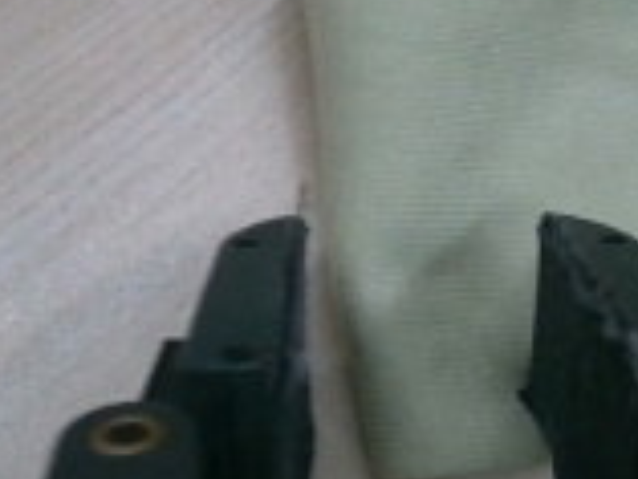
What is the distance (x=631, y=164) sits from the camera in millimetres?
104

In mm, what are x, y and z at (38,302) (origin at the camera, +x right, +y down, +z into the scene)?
(-34, 8, 110)

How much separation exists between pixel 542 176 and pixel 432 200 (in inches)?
0.56

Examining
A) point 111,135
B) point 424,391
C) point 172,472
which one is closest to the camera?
point 172,472

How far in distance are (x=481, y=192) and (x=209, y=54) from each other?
0.163 feet

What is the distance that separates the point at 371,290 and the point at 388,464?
2.3 cm

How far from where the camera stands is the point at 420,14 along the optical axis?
0.324ft

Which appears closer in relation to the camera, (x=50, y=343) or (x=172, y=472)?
(x=172, y=472)

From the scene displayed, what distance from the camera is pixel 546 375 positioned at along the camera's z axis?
0.088 metres

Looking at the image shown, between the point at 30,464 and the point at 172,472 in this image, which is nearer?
the point at 172,472

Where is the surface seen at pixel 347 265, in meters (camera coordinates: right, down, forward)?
(0.003, 0.003, 0.096)

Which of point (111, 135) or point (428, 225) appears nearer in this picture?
point (428, 225)

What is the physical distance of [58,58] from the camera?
123 millimetres

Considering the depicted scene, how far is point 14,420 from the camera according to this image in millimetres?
104

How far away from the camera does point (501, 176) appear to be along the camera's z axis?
3.90 inches

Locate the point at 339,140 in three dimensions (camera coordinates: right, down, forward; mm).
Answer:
(2, -11, 98)

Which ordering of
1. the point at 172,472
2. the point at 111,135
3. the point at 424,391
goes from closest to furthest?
the point at 172,472 → the point at 424,391 → the point at 111,135

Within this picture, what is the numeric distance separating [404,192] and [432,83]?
1.3cm

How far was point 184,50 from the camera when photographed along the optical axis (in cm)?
12.7

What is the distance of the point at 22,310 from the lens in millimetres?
109

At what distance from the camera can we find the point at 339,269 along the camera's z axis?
0.097 m

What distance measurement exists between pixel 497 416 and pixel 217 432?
39 mm

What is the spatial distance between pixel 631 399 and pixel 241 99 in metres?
0.074
